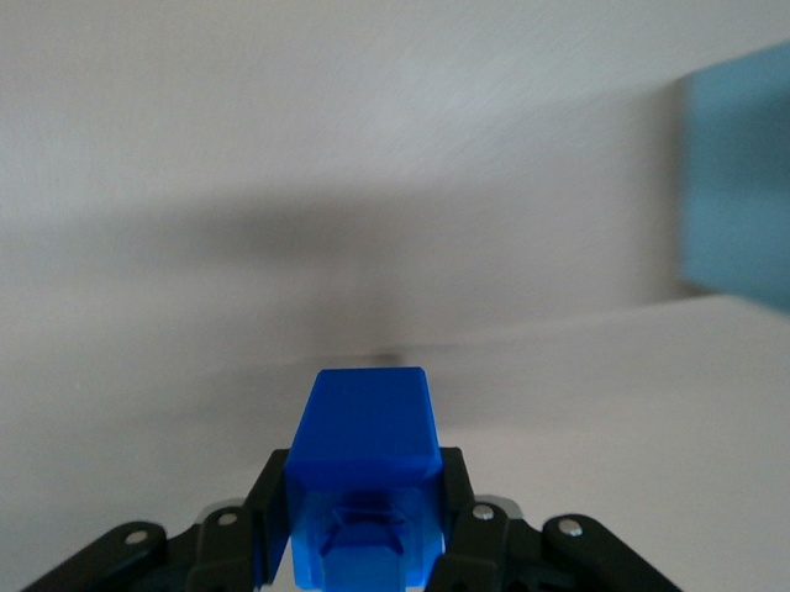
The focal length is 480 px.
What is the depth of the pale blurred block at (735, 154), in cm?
17.4
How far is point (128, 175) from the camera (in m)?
0.203
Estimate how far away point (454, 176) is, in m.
0.206
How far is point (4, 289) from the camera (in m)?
0.214
